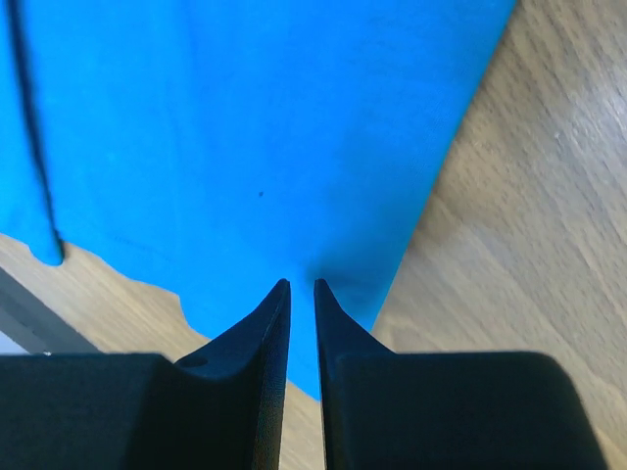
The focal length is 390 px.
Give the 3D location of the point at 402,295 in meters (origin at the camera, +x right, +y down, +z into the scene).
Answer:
(0.035, 0.023, 0.157)

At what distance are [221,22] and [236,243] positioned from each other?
0.087 m

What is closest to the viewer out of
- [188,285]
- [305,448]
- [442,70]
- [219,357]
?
[219,357]

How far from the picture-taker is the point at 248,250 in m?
0.169

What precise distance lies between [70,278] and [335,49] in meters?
0.243

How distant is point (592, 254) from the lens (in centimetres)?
11.7

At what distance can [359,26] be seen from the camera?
0.104 metres

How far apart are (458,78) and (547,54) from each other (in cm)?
2.0

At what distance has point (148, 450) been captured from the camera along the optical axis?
3.6cm

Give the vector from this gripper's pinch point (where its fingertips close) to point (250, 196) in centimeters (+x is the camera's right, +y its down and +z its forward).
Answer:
(-2.0, -3.6, 0.3)

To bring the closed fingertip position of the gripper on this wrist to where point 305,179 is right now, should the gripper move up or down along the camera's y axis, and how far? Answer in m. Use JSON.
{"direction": "up", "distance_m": 0.040}

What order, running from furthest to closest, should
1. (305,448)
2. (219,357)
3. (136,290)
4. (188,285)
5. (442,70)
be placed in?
(305,448) → (136,290) → (188,285) → (442,70) → (219,357)

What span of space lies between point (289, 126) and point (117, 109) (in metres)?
0.075

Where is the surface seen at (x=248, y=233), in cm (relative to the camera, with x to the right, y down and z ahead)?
(-2.8, -0.2, 16.3)

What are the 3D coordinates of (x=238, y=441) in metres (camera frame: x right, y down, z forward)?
(-0.012, 0.033, 0.062)

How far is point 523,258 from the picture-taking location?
0.127 m

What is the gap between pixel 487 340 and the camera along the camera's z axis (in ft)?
0.506

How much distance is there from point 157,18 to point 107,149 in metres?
0.069

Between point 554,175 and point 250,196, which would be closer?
point 554,175

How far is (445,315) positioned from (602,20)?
0.106m

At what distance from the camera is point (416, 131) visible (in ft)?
0.375

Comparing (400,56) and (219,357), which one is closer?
(219,357)

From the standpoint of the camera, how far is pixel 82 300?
0.897 feet

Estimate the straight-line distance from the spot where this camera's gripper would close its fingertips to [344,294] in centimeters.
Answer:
2.1

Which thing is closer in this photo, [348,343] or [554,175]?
[348,343]

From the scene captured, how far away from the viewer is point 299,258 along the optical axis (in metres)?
0.159

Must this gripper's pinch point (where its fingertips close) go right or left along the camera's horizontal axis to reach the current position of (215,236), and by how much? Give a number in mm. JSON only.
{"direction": "left", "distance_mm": 40}
